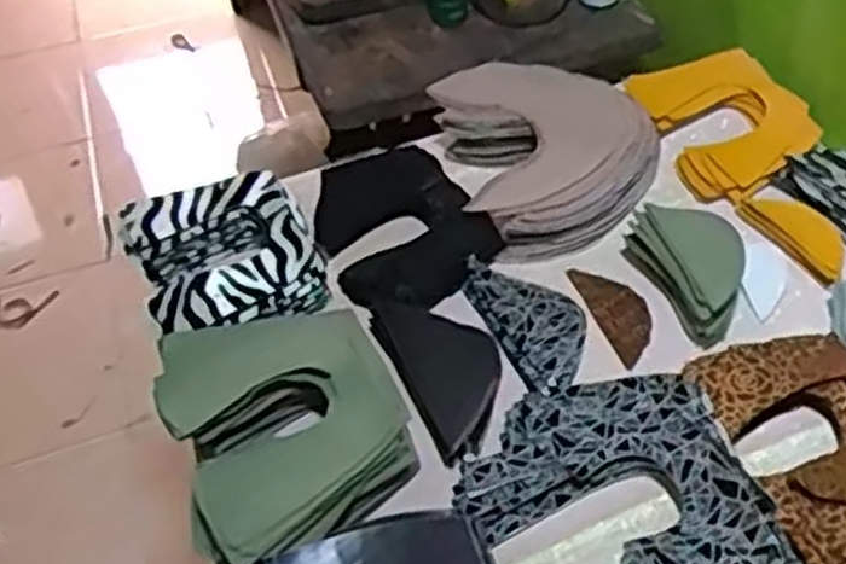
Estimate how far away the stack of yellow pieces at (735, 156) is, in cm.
92.6
